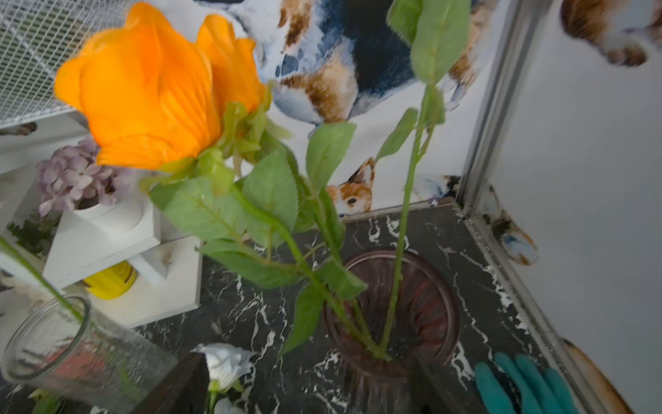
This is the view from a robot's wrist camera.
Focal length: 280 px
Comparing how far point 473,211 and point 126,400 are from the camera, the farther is point 473,211.
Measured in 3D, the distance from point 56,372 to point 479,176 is 61.3 cm.
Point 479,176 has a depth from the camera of 51.5 cm.
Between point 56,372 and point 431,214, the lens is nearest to point 56,372.
